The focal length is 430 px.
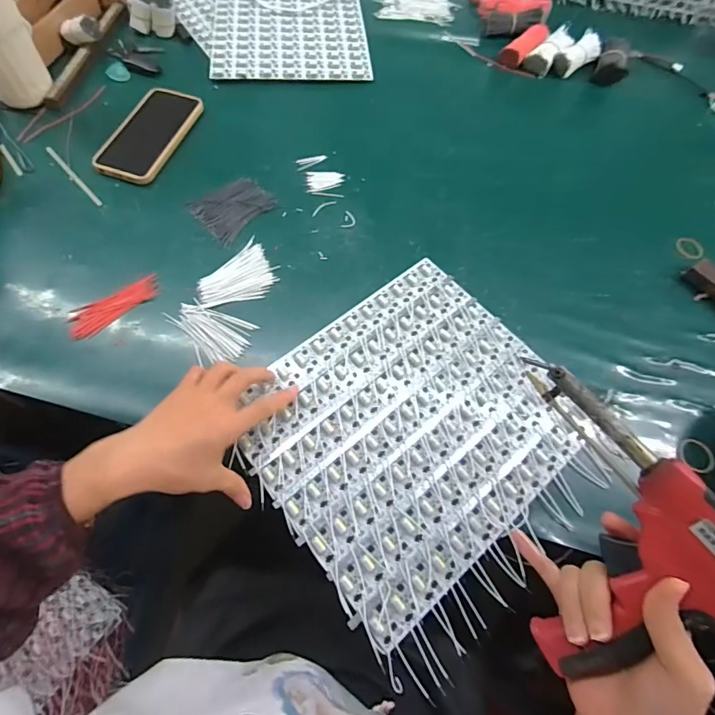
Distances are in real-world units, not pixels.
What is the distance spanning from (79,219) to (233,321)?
0.241 meters

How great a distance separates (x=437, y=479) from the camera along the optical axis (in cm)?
40.0

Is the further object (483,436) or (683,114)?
(683,114)

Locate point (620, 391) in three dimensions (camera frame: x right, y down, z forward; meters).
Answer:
(0.257, 0.032, 0.460)

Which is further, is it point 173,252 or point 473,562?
point 173,252

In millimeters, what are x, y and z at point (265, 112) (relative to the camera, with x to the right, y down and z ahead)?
(-132, -350, 587)

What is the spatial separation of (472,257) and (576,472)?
0.821 feet

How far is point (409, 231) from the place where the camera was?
0.523m

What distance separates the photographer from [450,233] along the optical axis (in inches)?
20.90

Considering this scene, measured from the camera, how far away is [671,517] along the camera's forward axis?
0.985 feet

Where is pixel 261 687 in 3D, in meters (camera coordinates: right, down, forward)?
(-0.065, 0.217, 0.300)

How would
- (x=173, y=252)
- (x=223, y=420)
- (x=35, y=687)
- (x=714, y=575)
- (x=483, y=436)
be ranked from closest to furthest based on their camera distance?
(x=714, y=575) < (x=223, y=420) < (x=483, y=436) < (x=173, y=252) < (x=35, y=687)

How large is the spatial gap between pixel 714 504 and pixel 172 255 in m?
0.506

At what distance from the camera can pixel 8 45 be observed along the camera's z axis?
18.47 inches

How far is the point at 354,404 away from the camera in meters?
0.420

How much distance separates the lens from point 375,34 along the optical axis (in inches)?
26.82

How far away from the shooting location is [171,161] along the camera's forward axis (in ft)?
1.730

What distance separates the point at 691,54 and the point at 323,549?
1075 mm

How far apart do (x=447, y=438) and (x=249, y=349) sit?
21.0 centimetres

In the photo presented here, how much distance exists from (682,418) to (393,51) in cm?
63.7

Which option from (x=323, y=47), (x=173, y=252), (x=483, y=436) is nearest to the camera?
(x=483, y=436)

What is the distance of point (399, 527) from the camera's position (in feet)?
1.244

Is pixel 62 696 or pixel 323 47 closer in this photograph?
pixel 62 696
